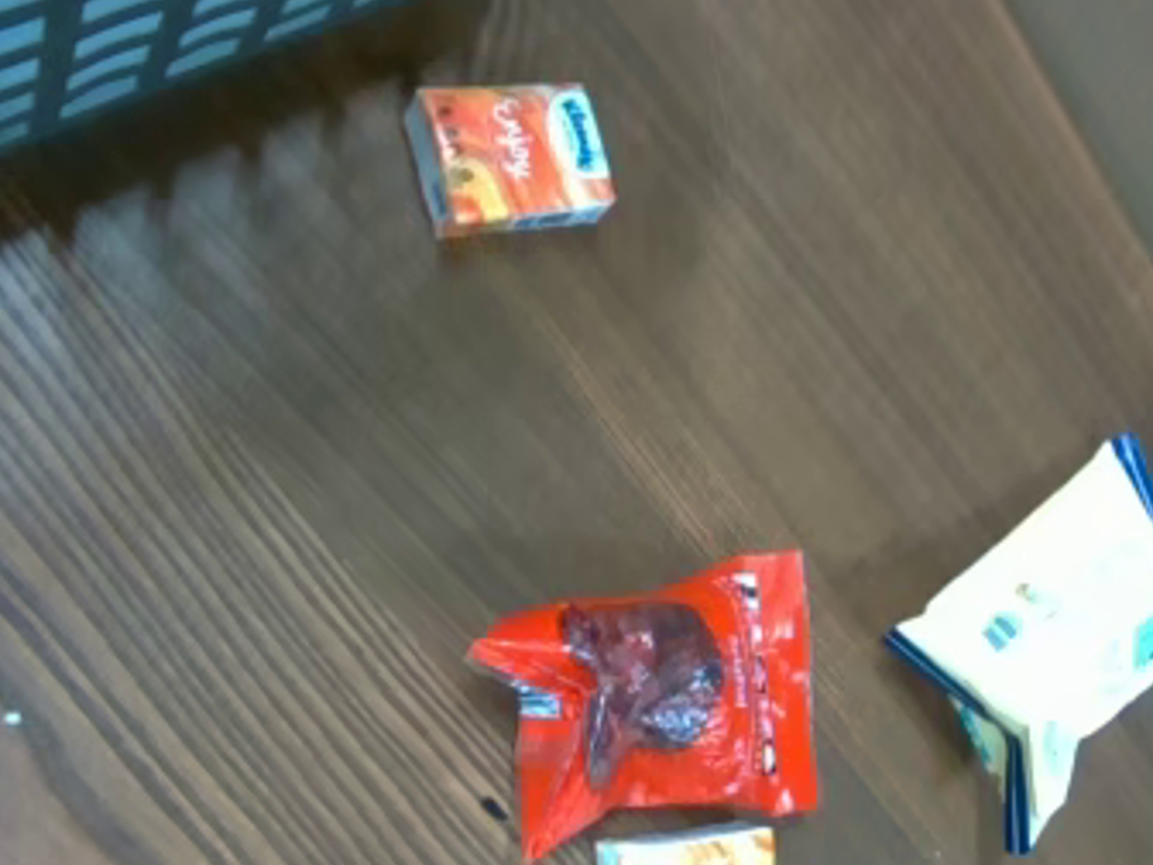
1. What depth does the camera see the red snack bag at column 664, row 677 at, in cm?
That's 42.6 centimetres.
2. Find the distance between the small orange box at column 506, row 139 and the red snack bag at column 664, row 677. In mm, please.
Roughly 220 millimetres in a straight line.
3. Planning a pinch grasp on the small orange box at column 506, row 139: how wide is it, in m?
Looks like 0.075 metres.
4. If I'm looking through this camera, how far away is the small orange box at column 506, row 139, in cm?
That's 43.6 centimetres.
